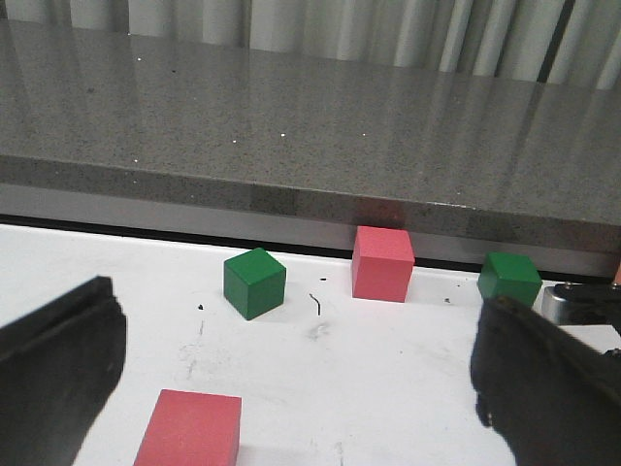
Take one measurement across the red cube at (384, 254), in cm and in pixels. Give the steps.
True size ≈ 8.0 cm
Opposite edges: (379, 299), (387, 228)
Apparent size = √((387 − 379)² + (299 − 228)²) = 71 px
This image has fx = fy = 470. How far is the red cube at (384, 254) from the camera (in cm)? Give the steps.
Distance from the camera = focal length × true size / apparent size = 470 × 8.0 / 71 = 53.0 cm
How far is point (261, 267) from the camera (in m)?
0.492
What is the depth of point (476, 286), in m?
0.576
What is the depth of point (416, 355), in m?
0.476
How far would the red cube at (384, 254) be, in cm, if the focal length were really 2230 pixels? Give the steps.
Distance from the camera = focal length × true size / apparent size = 2230 × 8.0 / 71 = 251.3 cm
